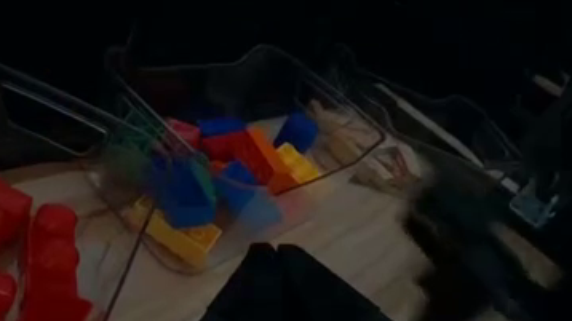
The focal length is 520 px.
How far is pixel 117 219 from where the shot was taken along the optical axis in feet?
1.359

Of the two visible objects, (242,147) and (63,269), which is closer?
(63,269)

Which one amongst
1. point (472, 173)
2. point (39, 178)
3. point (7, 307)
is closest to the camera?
point (7, 307)

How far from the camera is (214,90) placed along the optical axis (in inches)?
21.45

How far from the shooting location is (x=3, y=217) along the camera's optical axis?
0.324 meters

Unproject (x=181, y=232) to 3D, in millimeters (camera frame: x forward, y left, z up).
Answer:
(396, 82, -56)

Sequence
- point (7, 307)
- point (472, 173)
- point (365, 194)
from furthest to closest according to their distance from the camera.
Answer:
point (472, 173), point (365, 194), point (7, 307)

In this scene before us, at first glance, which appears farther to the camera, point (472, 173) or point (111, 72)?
point (472, 173)

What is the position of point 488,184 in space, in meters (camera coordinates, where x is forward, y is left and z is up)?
(0.866, -0.322, -0.039)

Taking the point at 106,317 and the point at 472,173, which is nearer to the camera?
the point at 106,317

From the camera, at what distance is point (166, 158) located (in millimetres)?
399

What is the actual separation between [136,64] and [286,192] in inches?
6.91

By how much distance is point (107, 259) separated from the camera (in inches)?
14.86

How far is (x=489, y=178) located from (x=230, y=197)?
0.597 meters

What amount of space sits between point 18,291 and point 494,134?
0.688 m

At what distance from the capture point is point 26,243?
0.329 m

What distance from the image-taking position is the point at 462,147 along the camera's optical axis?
85.3cm

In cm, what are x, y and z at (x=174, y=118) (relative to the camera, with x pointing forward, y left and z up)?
(51.8, 11.3, 4.2)

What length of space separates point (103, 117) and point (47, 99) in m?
0.038

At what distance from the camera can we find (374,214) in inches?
24.88

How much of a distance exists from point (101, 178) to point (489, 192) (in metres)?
0.629

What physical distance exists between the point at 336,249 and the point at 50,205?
0.294 meters

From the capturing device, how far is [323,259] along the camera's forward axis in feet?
1.678
